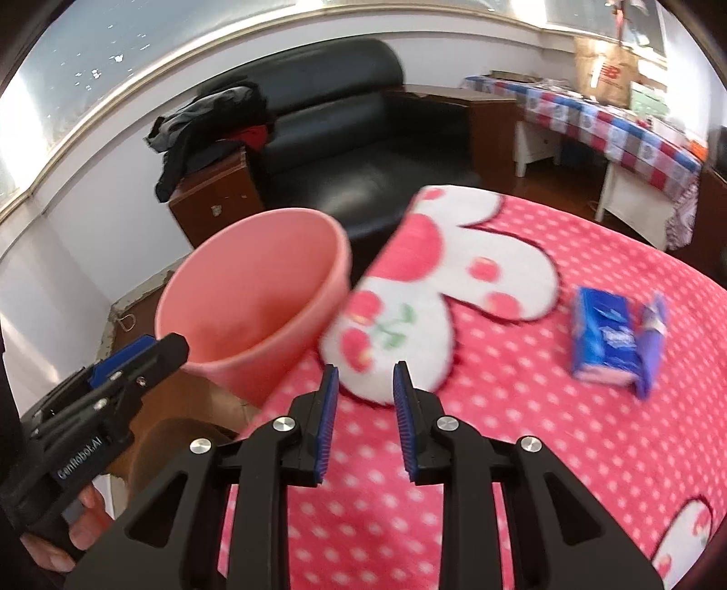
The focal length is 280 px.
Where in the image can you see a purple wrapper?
(652, 336)

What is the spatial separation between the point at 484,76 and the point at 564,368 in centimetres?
172.1

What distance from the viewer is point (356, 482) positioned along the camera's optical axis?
148 mm

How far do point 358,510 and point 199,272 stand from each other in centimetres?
31.8

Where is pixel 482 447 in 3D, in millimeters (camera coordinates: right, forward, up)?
(34, 67, -42)

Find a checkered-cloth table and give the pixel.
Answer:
(605,127)

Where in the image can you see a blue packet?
(605,341)

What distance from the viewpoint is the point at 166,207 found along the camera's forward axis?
1.02 metres

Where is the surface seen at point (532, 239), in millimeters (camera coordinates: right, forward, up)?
(175, 250, 62)

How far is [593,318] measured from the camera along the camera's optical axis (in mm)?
156

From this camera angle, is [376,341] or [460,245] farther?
[460,245]

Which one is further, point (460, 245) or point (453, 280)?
point (460, 245)

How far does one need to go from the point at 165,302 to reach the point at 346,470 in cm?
25.9

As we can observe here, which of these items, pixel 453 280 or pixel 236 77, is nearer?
pixel 453 280

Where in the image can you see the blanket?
(590,446)

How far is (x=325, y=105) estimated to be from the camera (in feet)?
2.73

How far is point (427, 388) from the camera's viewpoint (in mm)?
183

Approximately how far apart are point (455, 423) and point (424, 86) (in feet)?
3.60

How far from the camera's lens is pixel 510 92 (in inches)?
37.15

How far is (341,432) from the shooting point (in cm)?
17.0

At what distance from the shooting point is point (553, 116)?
82.0 cm
